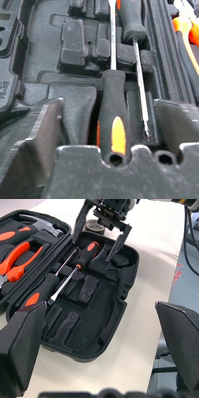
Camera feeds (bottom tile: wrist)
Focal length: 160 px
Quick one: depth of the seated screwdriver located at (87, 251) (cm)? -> 30.1 cm
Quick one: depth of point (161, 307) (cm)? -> 10.0 cm
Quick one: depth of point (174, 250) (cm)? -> 40.4 cm
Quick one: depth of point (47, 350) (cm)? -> 21.2 cm
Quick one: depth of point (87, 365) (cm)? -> 21.0 cm
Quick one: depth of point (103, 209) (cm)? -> 25.8 cm
